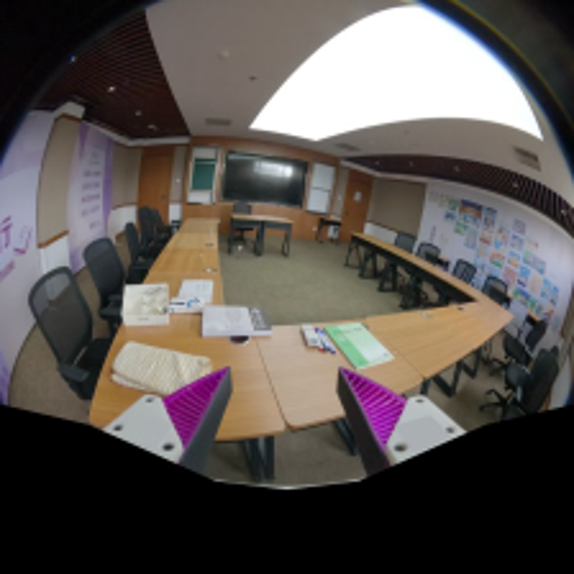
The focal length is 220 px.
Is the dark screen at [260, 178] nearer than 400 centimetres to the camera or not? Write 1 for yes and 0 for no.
0
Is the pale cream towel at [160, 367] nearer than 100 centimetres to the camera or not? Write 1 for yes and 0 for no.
1
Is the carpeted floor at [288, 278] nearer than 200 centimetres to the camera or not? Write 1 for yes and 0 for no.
0
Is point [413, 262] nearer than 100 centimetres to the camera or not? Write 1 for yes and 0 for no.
0
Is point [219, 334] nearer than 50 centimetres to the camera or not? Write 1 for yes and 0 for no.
0
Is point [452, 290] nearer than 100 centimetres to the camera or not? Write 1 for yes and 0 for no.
0
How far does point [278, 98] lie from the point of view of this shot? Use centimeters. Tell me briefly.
Depth: 218 centimetres.
